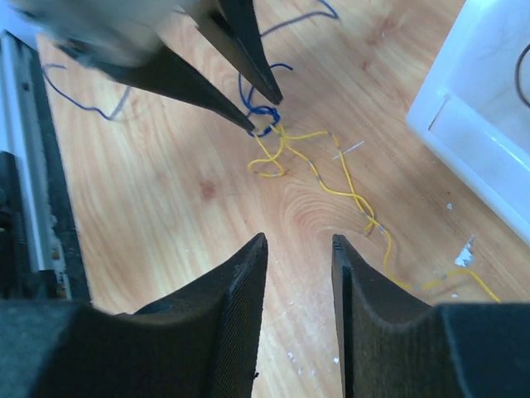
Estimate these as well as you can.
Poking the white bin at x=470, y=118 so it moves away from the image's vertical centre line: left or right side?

left

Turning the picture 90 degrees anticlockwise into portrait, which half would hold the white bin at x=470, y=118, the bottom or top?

top

